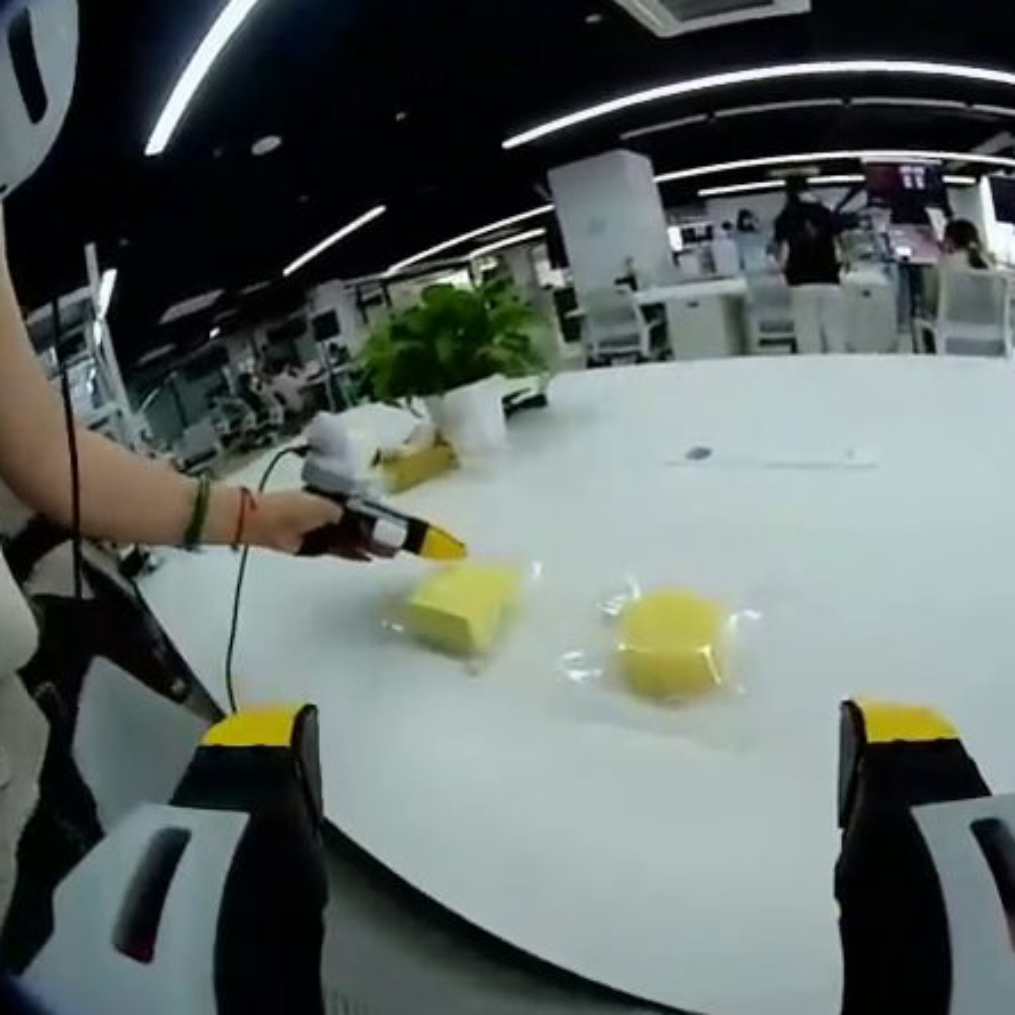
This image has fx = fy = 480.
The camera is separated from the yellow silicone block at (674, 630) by 32.0 centimetres.
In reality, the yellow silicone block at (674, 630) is 7.1 centimetres wide.
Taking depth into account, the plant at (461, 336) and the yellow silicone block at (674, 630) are 66.7 centimetres apart.
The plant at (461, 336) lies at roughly 80.0 centimetres from the camera.
